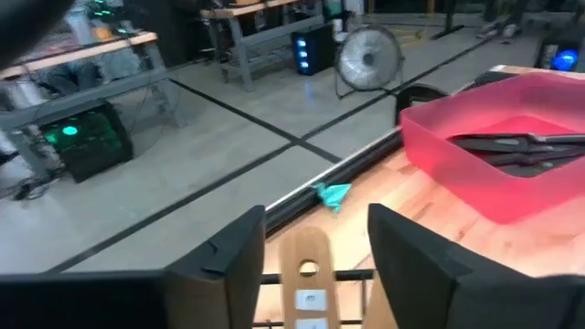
Of the two, the spot at <34, 147> and the spot at <180, 69>, the one nearest the camera is the spot at <34, 147>.
The spot at <523, 50> is at a depth of 3.1 m.
Subtracting the depth of the spot at <179, 228> from that of the spot at <147, 138> gives 1.0 m.
The camera is separated from the spot at <200, 116> by 2.9 m.
Seen from the camera, the spot at <95, 18> lies at a depth of 2.5 m.
Measured point to point, the spot at <147, 138> and the spot at <180, 69> are 2.4 m apart.
